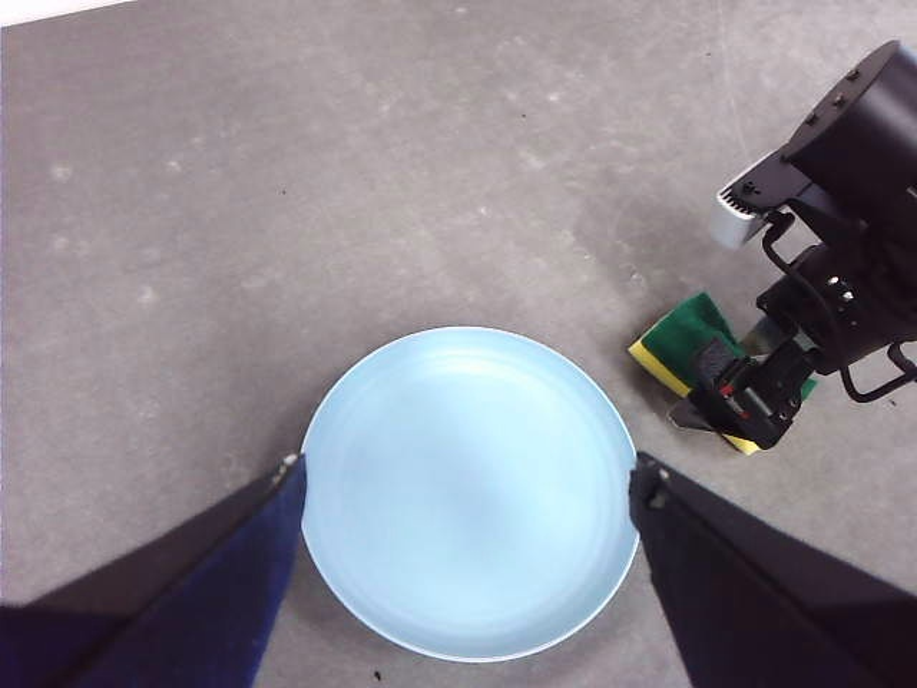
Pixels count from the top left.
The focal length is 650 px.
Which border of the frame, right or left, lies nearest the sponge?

right

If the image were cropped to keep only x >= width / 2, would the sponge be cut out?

no

